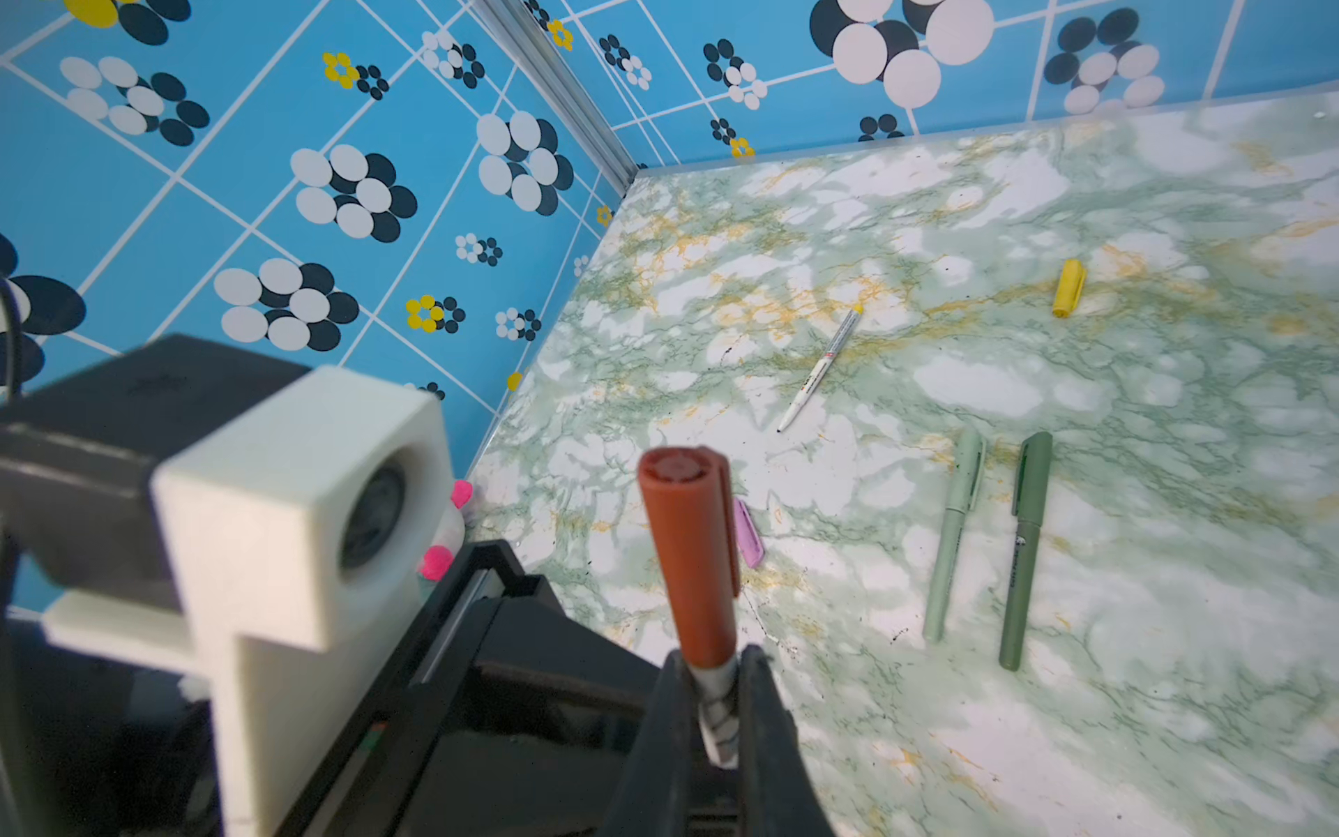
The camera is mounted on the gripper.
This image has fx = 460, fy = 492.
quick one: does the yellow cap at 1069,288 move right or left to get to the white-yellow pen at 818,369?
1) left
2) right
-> 1) left
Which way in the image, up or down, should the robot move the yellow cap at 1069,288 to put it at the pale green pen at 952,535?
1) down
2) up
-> 1) down
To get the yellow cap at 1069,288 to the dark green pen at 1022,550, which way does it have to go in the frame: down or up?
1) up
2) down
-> 2) down
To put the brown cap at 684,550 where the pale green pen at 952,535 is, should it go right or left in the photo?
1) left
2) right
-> 2) right
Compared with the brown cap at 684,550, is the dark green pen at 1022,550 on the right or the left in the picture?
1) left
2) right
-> 2) right
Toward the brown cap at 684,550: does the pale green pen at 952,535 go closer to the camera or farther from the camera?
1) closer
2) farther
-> 1) closer
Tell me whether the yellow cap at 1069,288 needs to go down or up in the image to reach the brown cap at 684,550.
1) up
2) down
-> 2) down
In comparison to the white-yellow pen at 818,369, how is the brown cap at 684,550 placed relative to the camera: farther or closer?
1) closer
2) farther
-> 1) closer
